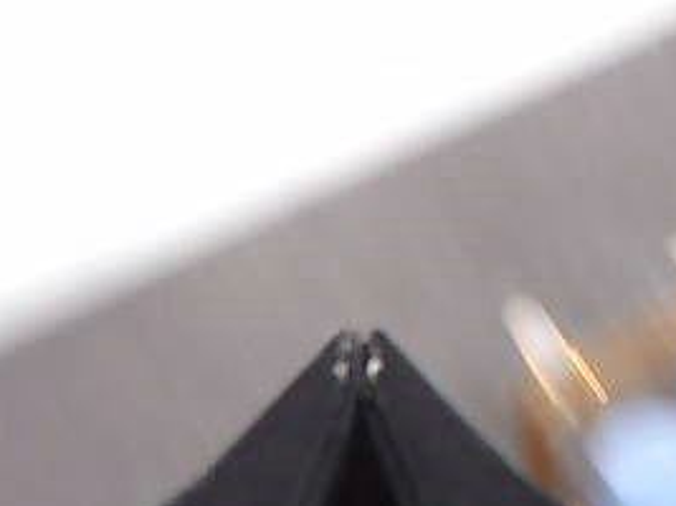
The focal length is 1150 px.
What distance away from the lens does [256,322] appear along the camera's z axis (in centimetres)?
77.1

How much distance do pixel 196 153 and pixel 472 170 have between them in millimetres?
207

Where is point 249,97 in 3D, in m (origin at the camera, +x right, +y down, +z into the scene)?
(-0.064, -0.113, 0.827)

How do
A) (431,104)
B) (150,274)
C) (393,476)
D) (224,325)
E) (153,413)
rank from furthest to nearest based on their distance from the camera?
(431,104) > (150,274) > (224,325) > (153,413) > (393,476)

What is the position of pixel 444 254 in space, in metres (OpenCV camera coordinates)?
(0.073, 0.001, 0.792)

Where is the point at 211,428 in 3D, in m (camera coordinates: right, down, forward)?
(-0.075, 0.104, 0.698)

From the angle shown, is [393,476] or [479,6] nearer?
[393,476]

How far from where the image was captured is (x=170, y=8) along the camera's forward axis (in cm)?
76.1

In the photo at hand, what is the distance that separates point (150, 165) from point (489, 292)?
0.255m

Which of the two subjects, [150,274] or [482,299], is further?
[150,274]

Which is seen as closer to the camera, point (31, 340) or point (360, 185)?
point (31, 340)

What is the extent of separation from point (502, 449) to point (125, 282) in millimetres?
318

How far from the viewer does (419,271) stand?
2.565ft

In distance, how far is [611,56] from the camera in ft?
3.132

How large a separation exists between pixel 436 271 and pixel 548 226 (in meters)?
0.086

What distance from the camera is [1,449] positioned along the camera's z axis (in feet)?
2.353

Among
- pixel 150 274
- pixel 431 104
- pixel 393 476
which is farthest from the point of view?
pixel 431 104

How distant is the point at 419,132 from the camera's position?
0.916 meters

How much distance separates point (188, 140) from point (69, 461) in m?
0.242

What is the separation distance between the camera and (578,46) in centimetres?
95.2

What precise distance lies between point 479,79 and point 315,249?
0.213 metres

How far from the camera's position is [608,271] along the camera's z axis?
0.748 metres

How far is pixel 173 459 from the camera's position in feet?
2.246
